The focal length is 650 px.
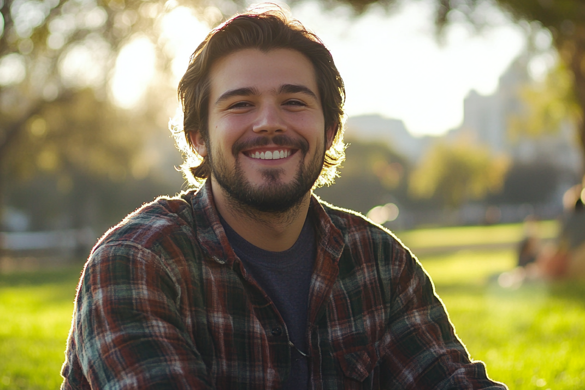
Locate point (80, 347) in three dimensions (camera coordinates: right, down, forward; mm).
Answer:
(-670, 480, 2085)

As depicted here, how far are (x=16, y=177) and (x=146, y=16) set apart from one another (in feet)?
59.4

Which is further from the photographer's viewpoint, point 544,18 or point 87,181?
point 87,181

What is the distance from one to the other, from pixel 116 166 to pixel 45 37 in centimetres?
1423

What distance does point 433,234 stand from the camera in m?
50.9

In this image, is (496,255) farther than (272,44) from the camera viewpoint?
Yes

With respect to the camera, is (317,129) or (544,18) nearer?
(317,129)

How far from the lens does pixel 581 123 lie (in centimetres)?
1920

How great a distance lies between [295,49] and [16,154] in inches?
1005

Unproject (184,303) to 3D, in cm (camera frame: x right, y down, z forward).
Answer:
(-36, 36, 221)

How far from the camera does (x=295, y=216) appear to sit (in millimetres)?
2590

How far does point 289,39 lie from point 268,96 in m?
0.33

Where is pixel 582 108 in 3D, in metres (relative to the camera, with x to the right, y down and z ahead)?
(8.48, -2.53, 18.76)

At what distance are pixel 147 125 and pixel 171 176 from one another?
4962 centimetres

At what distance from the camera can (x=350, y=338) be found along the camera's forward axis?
2503 millimetres

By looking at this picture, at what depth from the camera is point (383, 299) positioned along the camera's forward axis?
265 cm

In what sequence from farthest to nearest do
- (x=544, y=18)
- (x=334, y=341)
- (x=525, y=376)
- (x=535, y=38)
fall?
(x=535, y=38) → (x=544, y=18) → (x=525, y=376) → (x=334, y=341)

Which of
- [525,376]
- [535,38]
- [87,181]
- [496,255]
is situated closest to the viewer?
[525,376]

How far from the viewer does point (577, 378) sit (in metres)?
4.43

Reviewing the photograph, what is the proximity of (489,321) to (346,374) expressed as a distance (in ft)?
18.3

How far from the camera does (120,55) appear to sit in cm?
1935

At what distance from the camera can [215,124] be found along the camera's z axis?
8.77 feet

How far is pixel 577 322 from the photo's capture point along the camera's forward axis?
22.3 ft
